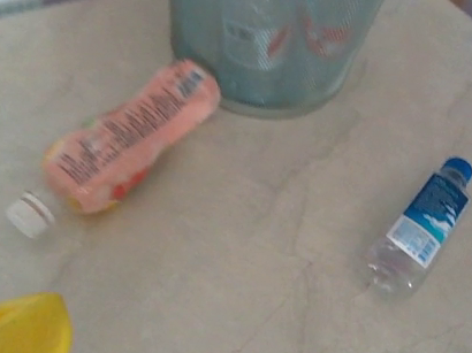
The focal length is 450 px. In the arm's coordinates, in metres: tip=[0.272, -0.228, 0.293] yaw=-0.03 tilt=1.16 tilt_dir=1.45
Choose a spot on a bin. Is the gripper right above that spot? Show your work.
Bin: at (264, 18)
Spot straight below the gripper: below the picture
Gap right in the picture ≈ 0.006 m
Gap up in the picture ≈ 0.302 m
Picture right, in the arm's axes = (cos(yaw), sin(yaw)) = (cos(-0.03), sin(-0.03)) = (1.000, -0.030)
Picture up, in the arm's axes = (-sin(yaw), cos(yaw)) = (0.030, 1.000)
Move = gap right × picture right + gap up × picture up = 0.006 × (1.000, -0.030) + 0.302 × (0.030, 1.000) = (0.015, 0.302) m
Goal = tip + move = (0.272, -0.228) + (0.015, 0.302) = (0.287, 0.074) m
Length of the move = √(0.015² + 0.302²) = 0.302 m
Lined up (within 0.02 m)? 0.302 ≥ 0.02, so no
